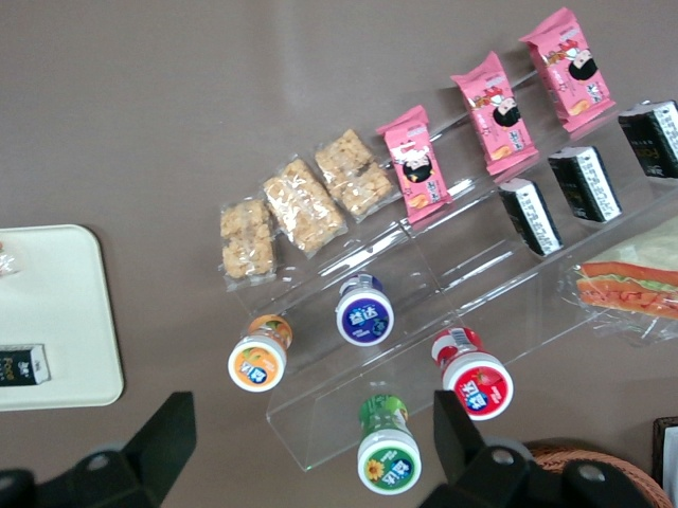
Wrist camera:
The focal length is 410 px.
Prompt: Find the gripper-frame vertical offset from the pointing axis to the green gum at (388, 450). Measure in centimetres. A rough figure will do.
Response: down by 14 cm

